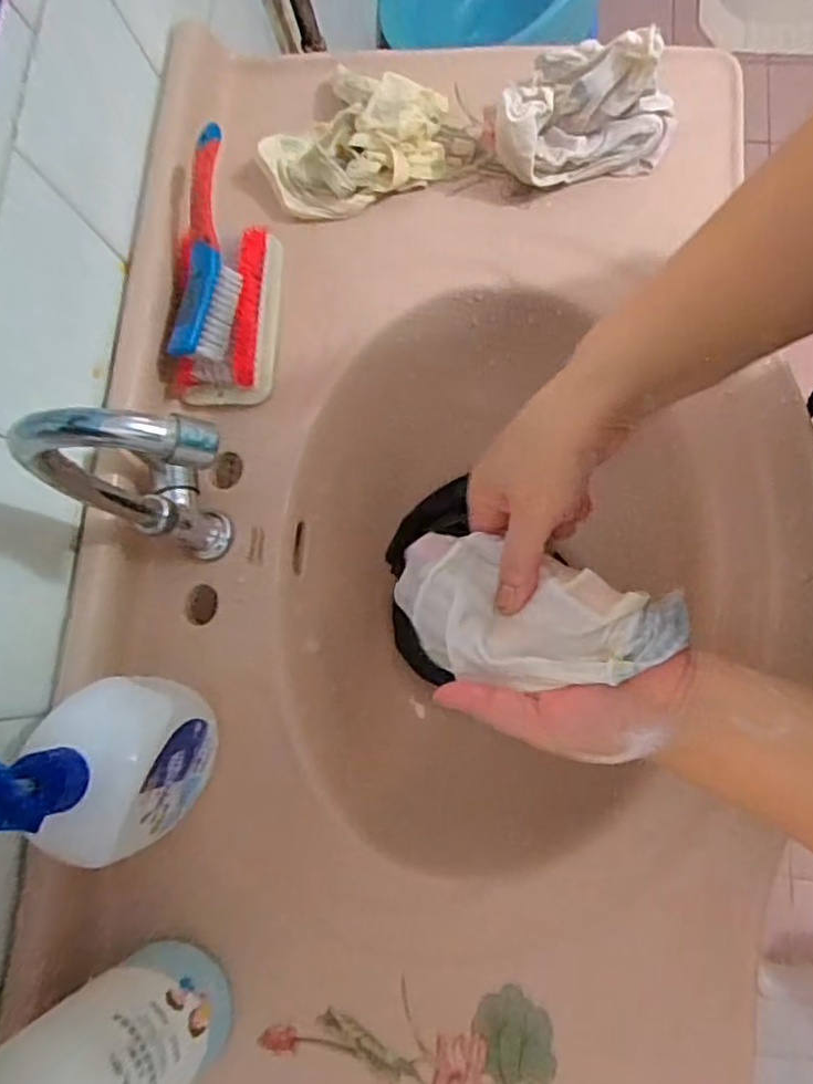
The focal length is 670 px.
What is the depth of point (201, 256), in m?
0.436
